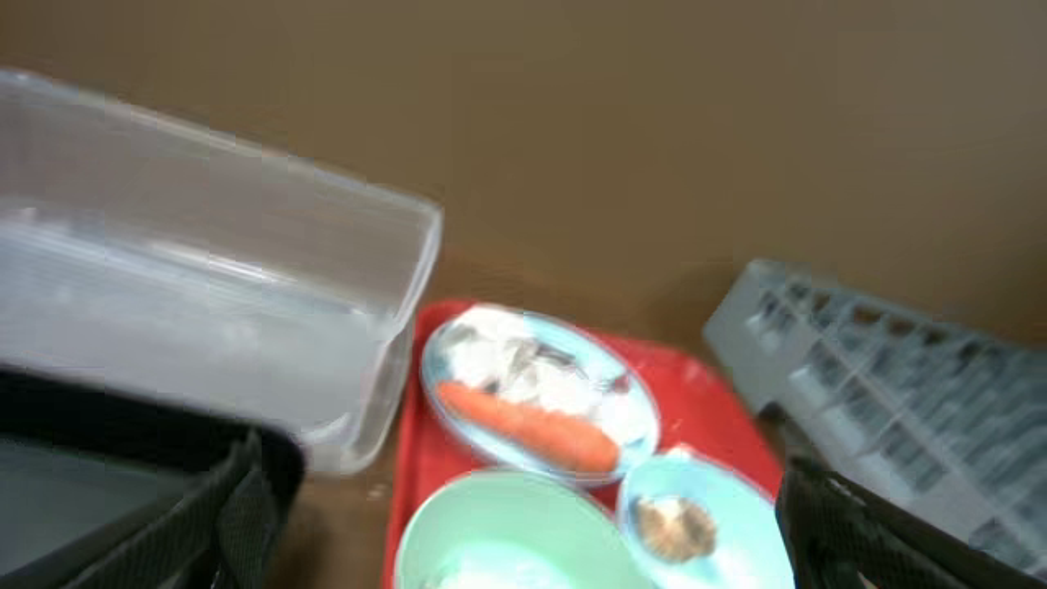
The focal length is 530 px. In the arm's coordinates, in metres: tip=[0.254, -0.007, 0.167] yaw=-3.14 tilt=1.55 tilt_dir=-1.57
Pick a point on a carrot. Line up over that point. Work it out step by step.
Carrot: at (524, 421)
Going straight down, the gripper lands: below the image
Gap right in the image ≈ 0.053 m
Gap up in the image ≈ 0.206 m
Image right, in the arm's axes = (cos(yaw), sin(yaw)) = (cos(-3.14), sin(-3.14)) = (-1.000, -0.002)
Image up, in the arm's axes = (-sin(yaw), cos(yaw)) = (0.002, -1.000)
Move = gap right · image right + gap up · image up = 0.053 · (-1.000, -0.002) + 0.206 · (0.002, -1.000) = (-0.053, -0.206) m
Goal = tip + move = (0.254, -0.007) + (-0.053, -0.206) = (0.201, -0.213) m
Distance to move = √((-0.053)² + (-0.206)²) = 0.213 m
Already lined up (within 0.02 m)? 0.213 ≥ 0.02, so no
